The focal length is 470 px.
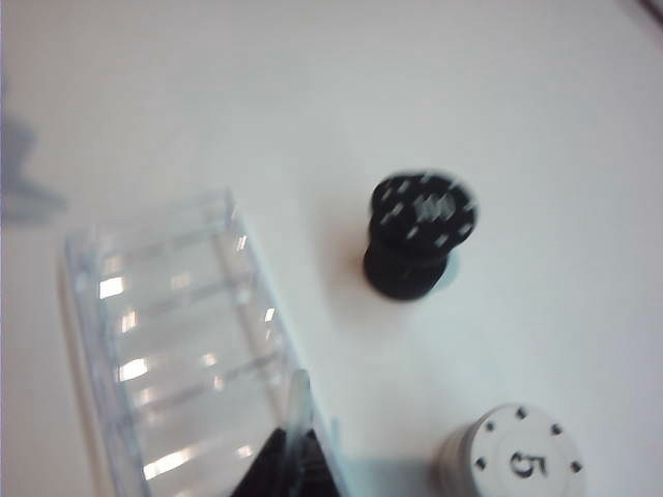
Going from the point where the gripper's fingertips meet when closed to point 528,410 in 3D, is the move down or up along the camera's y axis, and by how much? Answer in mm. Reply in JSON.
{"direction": "down", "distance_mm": 18}

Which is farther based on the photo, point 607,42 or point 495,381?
point 607,42

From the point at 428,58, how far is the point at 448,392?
22.8cm

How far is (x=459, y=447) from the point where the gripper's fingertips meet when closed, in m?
0.102

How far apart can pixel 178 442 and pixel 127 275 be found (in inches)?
3.25

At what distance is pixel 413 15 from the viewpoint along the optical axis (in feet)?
1.149

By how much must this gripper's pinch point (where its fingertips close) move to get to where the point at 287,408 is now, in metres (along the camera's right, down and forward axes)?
(-0.013, 0.032, 0.107)

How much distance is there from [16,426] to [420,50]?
316 mm

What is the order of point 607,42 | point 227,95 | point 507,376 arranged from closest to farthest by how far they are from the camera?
point 507,376
point 227,95
point 607,42

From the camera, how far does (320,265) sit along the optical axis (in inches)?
9.45

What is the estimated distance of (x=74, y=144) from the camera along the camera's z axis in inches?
10.40

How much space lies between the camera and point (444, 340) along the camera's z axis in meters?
0.225

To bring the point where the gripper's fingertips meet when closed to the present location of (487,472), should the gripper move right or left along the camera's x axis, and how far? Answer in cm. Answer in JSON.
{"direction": "right", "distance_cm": 5.6}

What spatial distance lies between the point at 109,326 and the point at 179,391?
0.150 ft

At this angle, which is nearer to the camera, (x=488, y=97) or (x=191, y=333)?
(x=191, y=333)

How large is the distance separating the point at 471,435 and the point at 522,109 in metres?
0.229

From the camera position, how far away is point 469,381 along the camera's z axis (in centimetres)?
21.6

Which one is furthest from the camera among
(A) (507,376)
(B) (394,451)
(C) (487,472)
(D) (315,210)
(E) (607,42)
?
(E) (607,42)

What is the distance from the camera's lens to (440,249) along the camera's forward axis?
190 millimetres

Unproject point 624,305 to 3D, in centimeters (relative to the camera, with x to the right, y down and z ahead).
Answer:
(14.7, 3.0, 24.3)

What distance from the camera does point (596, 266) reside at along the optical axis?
0.253 m

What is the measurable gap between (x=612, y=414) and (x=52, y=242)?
0.276 metres

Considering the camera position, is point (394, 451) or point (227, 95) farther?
point (227, 95)

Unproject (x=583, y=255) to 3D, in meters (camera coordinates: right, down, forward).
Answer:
(0.133, 0.004, 0.256)

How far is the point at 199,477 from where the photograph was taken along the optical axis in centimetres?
18.8

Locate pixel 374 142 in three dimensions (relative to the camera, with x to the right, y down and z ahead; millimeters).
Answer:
(22, -63, 285)

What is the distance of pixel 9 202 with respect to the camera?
0.242 meters
